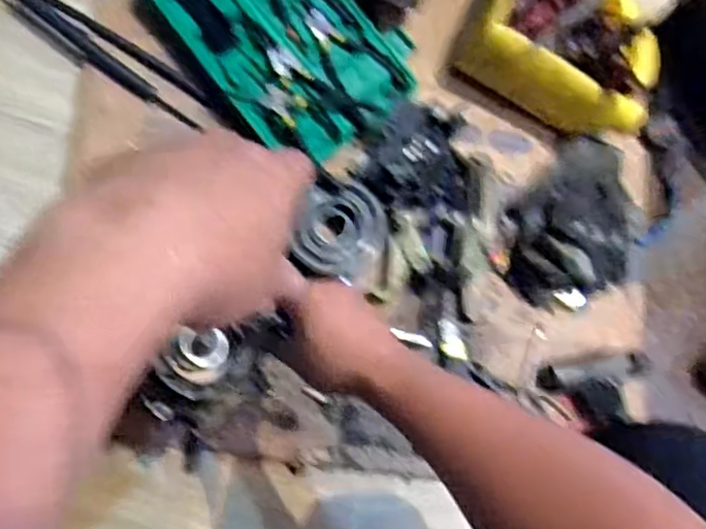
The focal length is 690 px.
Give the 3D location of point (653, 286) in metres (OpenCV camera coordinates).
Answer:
(0.352, 0.030, 0.906)

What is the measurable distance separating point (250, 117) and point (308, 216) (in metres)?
0.126

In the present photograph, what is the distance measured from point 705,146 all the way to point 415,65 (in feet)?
1.468

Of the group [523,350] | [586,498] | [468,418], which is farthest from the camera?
[523,350]

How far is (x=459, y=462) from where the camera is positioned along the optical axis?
432 mm

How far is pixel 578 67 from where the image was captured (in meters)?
0.828

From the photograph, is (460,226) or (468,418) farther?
(460,226)

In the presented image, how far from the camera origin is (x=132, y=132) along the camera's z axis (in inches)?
29.81

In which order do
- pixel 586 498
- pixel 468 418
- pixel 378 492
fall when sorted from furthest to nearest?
pixel 378 492 > pixel 468 418 > pixel 586 498

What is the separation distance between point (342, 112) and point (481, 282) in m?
0.254

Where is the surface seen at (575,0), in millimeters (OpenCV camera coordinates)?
(231, -283, 826)

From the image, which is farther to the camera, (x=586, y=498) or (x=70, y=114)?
(x=70, y=114)

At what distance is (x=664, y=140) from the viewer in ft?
3.113

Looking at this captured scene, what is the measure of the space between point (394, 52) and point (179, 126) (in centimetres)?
27.2

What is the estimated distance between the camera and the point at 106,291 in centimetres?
19.1

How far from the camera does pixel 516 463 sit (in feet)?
1.354

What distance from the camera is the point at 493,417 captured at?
42.9cm

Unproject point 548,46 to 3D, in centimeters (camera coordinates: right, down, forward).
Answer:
(20.5, -23.5, 82.5)

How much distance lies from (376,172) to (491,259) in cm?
17.4

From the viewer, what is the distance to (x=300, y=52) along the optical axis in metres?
0.822

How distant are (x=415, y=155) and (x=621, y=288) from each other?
1.050 ft

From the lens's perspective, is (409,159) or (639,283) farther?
(639,283)

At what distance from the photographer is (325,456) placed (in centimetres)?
73.1
